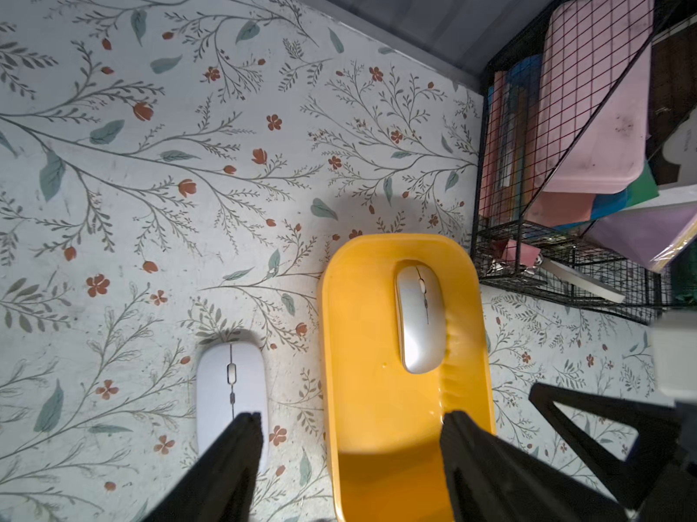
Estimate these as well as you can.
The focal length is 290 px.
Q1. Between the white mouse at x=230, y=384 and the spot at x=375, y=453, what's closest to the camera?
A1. The white mouse at x=230, y=384

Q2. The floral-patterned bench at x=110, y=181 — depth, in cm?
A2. Around 25.1cm

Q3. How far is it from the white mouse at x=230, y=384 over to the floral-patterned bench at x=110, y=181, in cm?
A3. Around 19.3cm

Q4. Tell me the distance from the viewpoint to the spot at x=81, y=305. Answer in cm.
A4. Around 23.5cm

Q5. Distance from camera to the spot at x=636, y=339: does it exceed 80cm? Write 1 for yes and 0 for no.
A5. 0

